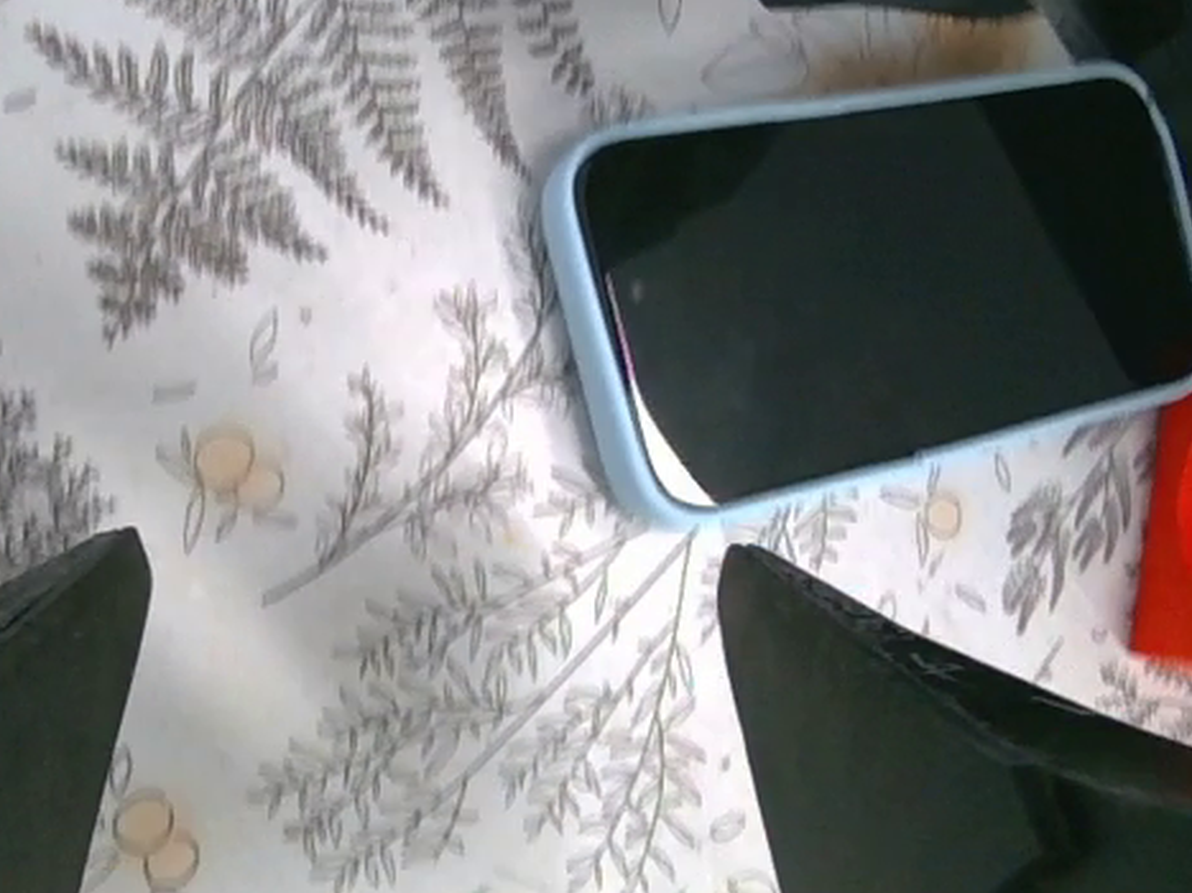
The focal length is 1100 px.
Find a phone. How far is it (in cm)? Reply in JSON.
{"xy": [879, 279], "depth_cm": 21.7}
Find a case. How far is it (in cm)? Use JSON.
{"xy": [616, 427], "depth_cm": 20.1}
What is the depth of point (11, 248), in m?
0.180
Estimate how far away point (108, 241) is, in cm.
18.5
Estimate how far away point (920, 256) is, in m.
0.220
